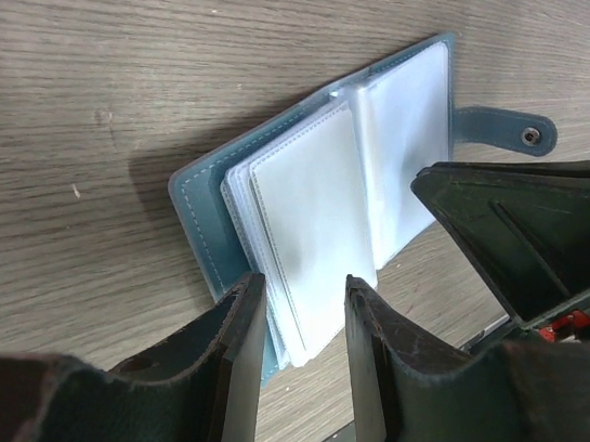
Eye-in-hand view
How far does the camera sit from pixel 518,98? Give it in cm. 27.4 centimetres
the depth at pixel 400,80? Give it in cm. 18.2 centimetres
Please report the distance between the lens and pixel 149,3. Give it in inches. 4.7 inches
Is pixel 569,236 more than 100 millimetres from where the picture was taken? Yes
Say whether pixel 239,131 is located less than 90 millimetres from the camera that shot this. No
